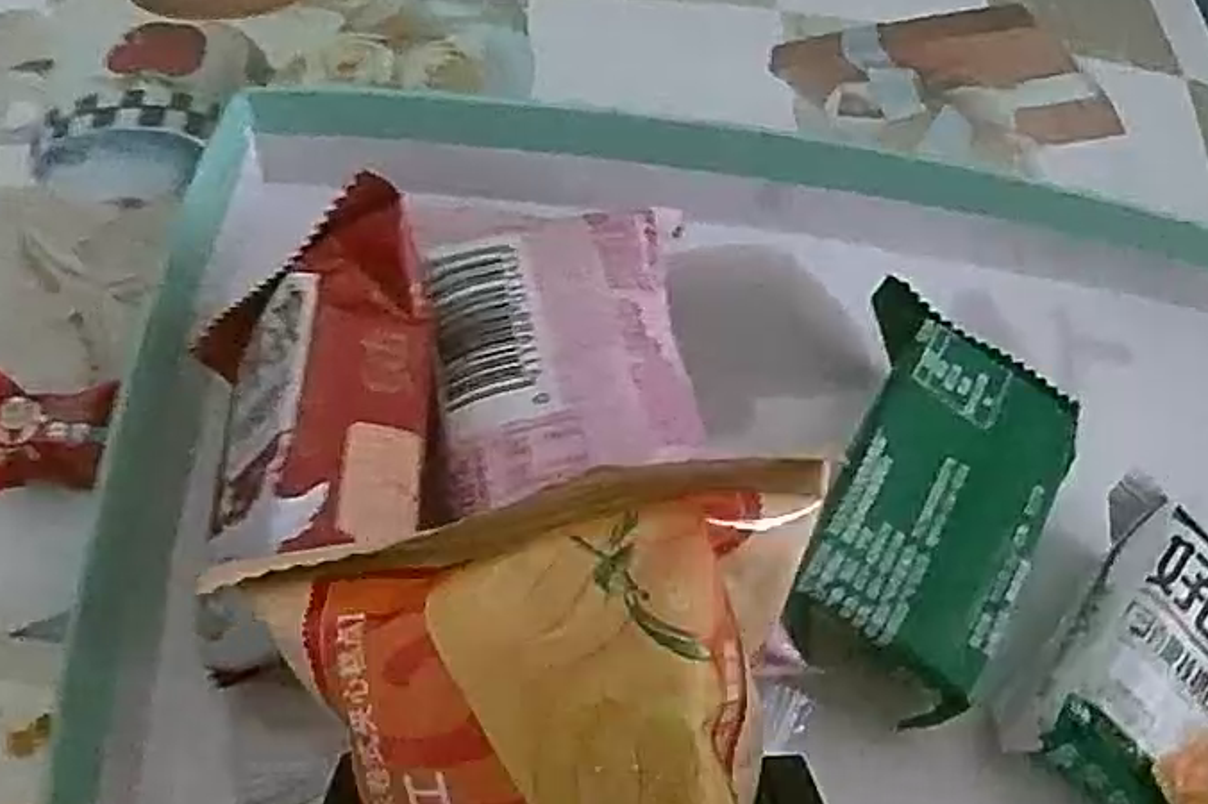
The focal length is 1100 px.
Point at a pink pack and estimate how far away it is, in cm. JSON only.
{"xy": [562, 370], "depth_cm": 18.5}
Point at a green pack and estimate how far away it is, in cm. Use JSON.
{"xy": [919, 556], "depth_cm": 19.0}
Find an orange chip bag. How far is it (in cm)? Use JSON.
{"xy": [542, 678], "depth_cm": 9.5}
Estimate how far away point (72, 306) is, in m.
0.225
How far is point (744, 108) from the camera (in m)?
0.257
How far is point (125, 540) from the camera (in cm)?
18.6
